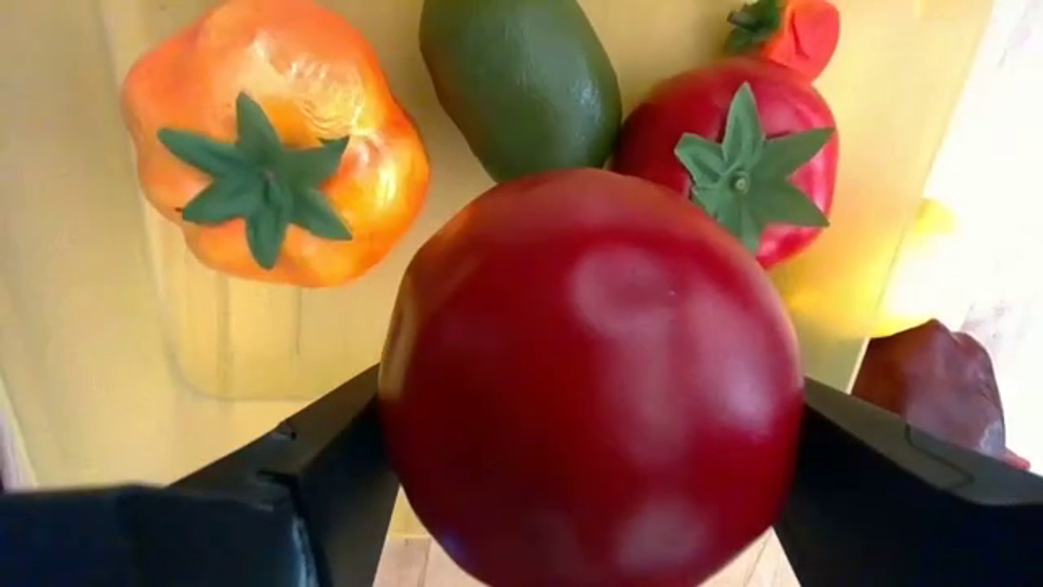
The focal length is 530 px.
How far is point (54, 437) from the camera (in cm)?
21.7
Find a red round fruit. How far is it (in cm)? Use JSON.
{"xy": [592, 382], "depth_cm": 6.6}
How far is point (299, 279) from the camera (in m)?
0.153
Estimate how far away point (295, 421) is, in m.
0.075
